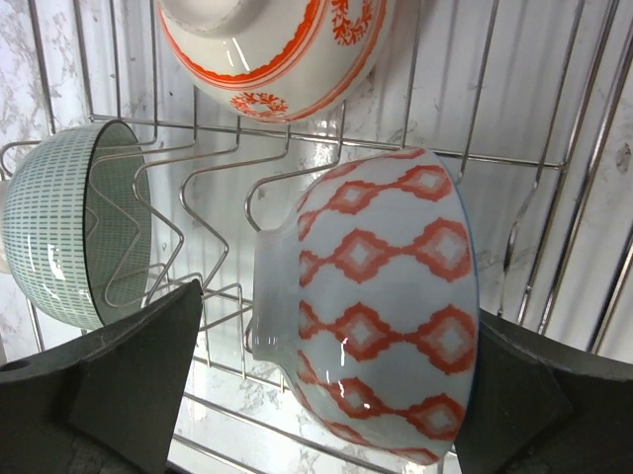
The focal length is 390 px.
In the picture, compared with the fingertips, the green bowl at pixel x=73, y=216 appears higher.
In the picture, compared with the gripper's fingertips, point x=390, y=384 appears lower.
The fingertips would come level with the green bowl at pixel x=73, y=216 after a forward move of 2.6 cm.
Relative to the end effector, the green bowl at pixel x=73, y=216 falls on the left.
